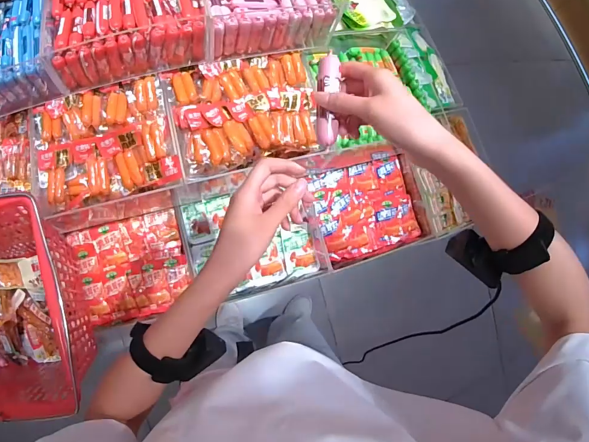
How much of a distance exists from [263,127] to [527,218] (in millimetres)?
472

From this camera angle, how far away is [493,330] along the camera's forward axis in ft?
2.91

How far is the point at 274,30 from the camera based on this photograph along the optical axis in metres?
0.57

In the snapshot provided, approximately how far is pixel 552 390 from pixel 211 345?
0.34 metres

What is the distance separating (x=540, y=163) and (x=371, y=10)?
1.78 meters

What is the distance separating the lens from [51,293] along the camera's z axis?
412 millimetres

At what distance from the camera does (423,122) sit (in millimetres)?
277

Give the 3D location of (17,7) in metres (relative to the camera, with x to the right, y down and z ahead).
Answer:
(-0.516, -0.386, 0.461)

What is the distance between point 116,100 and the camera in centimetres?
58.0

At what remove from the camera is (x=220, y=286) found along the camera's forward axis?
32.9 cm

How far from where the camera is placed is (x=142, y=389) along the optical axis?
1.046 feet

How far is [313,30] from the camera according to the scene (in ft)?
2.00

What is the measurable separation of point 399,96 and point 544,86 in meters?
2.37

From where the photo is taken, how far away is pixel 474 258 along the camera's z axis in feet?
1.06

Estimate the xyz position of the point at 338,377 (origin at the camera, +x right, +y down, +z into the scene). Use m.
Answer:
(0.056, 0.190, 0.422)

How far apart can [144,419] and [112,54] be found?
0.53m

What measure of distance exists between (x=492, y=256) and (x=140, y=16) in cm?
58.5

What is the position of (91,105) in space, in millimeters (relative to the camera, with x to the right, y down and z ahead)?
(-358, -197, 562)
